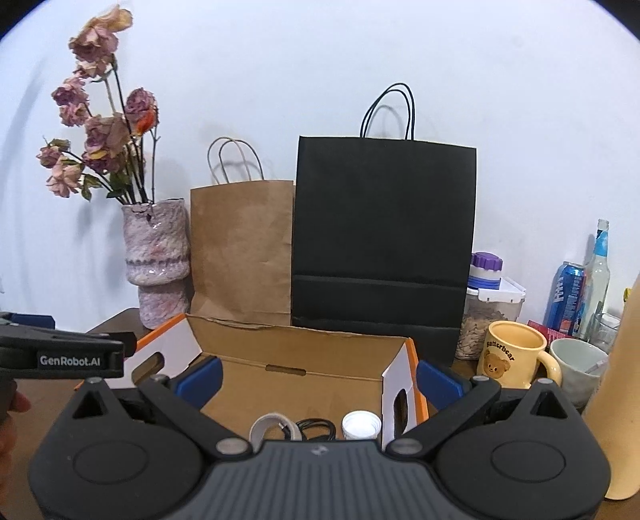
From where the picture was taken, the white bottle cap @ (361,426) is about 0.290 m away.
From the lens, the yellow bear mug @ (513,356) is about 0.331 m away.
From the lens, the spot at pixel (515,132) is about 0.411 m away.
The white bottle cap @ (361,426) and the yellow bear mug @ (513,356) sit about 0.226 m from each other.
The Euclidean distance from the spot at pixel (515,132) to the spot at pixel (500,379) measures 0.440 m.
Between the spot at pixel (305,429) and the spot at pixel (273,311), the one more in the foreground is the spot at pixel (305,429).
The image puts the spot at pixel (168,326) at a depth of 0.384 m.
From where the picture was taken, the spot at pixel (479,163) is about 0.446 m away.
